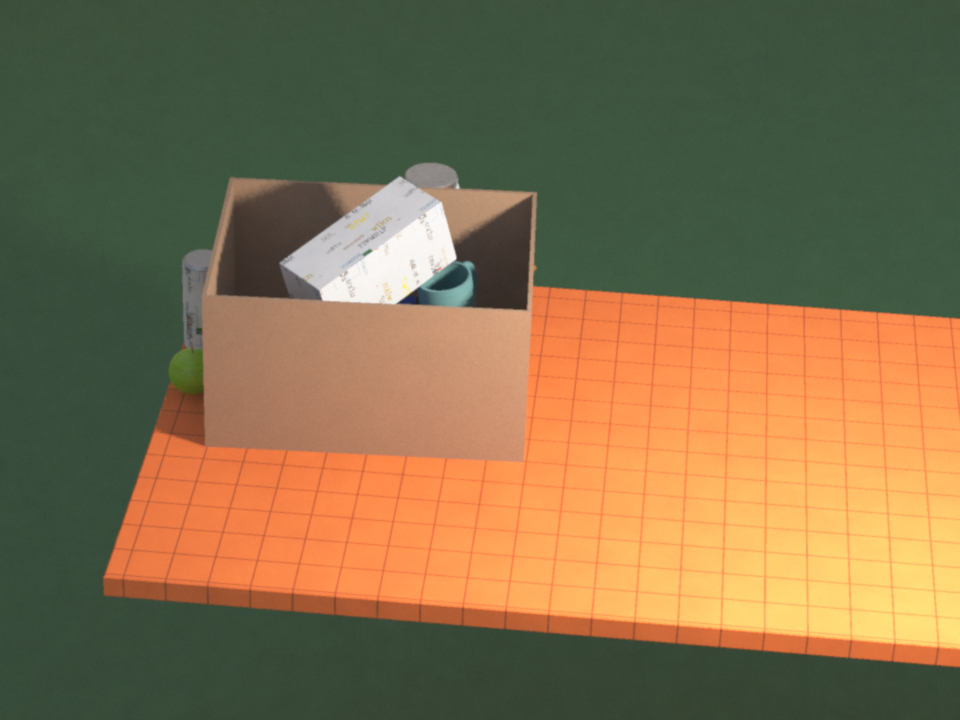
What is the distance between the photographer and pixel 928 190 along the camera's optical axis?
18.479 ft

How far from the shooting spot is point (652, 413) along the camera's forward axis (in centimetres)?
359.7

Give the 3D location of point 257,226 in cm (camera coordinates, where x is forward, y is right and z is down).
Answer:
(366.6, -29.2, -17.5)

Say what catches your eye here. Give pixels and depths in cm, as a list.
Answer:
- box (374,250): 341.6 cm

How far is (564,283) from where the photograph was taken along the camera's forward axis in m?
5.28

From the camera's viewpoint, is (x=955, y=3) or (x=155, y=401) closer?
(x=155, y=401)

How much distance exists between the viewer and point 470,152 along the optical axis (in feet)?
18.71

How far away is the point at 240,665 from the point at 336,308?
106.2 cm

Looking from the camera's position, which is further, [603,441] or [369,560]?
[603,441]

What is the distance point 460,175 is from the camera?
561.9 cm

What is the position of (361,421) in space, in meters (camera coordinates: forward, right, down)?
(3.470, -0.147, 0.076)

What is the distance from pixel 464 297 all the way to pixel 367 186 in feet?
0.76

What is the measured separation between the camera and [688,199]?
18.266 ft

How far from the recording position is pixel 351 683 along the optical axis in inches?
167.47

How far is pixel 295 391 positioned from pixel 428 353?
0.576 ft

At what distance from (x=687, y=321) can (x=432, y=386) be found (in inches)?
19.60

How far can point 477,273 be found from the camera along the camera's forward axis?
369.1 cm
